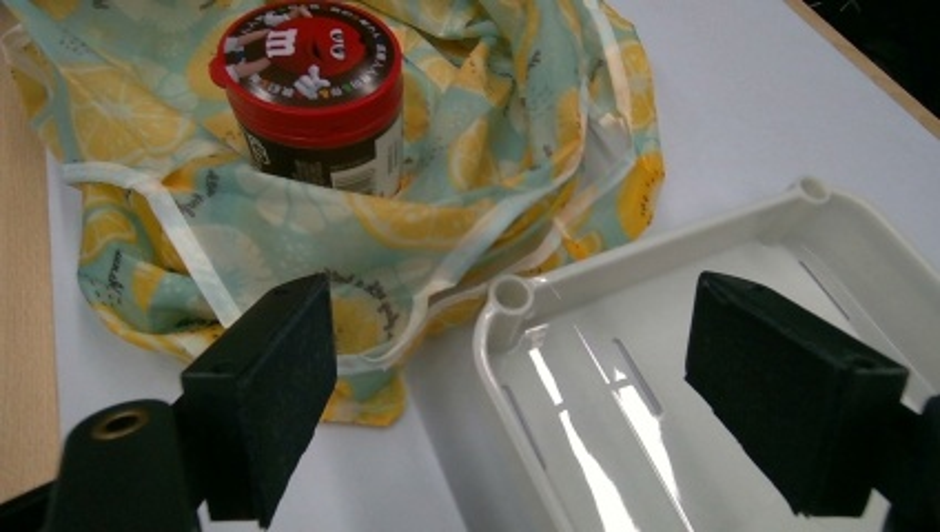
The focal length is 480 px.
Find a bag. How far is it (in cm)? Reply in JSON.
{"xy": [200, 229], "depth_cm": 15.8}
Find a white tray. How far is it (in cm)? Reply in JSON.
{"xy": [630, 459], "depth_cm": 18.8}
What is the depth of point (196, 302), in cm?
16.0
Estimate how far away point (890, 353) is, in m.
0.226
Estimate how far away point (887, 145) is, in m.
0.314
